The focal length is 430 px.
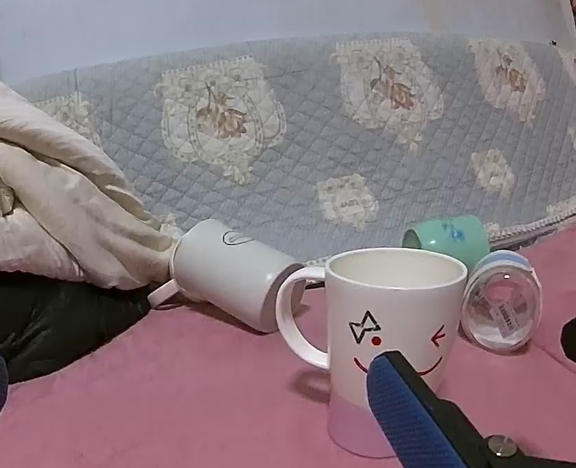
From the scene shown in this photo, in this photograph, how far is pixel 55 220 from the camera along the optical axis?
35.5 cm

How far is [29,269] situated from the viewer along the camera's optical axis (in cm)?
31.6

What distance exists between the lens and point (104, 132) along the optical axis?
59.9cm

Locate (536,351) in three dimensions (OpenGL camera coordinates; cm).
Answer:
(24.3, -10.7, -34.6)

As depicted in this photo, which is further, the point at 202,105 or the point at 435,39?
the point at 435,39

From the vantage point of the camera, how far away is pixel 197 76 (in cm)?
62.7

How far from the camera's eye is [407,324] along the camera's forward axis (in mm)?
195

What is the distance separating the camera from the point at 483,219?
65.1 cm

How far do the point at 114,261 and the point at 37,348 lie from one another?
0.412 ft

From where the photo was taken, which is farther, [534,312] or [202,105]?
[202,105]

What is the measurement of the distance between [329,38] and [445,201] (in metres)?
0.33

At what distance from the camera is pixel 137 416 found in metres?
0.25

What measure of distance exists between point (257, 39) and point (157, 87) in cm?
21.8

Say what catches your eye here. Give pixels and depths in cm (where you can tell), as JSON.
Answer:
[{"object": "green cup", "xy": [447, 237], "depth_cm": 47.1}, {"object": "clear plastic cup", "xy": [502, 300]}, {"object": "white mug", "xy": [232, 276], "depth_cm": 38.3}]

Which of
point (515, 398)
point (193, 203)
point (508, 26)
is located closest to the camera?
point (515, 398)

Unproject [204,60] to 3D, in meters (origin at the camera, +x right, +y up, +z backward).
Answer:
(-0.123, 0.278, -0.632)

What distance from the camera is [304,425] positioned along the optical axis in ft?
0.81

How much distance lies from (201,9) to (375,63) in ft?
1.05
